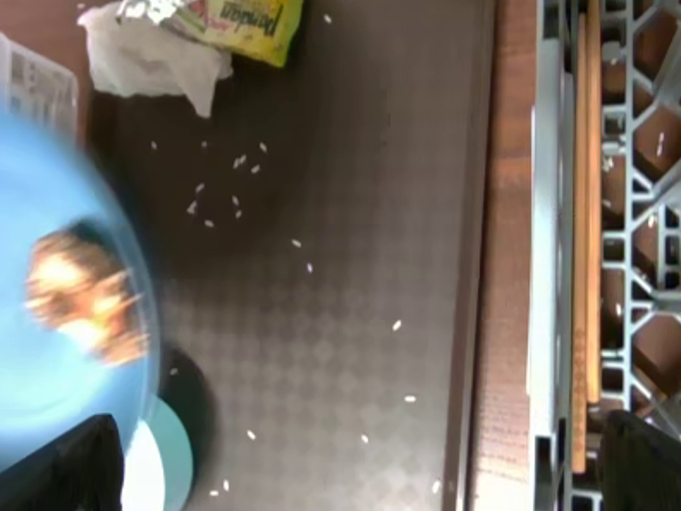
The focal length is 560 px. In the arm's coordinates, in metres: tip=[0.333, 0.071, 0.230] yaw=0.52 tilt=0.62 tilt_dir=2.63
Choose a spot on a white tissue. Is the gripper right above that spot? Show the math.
White tissue: at (150, 62)
Spot straight below the gripper: (512, 355)
Gap right in the image ≈ -0.248 m
Gap up in the image ≈ 0.201 m
Image right, in the arm's axes = (cos(yaw), sin(yaw)) = (cos(0.52), sin(0.52)) = (0.868, 0.497)
Image up, in the arm's axes = (-sin(yaw), cos(yaw)) = (-0.497, 0.868)
Move = gap right × image right + gap up × image up = -0.248 × (0.868, 0.497) + 0.201 × (-0.497, 0.868) = (-0.315, 0.051) m
Target = tip + move = (0.333, 0.071) + (-0.315, 0.051) = (0.018, 0.122) m
Distance to move = √((-0.315)² + 0.051²) = 0.319 m
Lined up (within 0.02 m)? 0.319 ≥ 0.02, so no
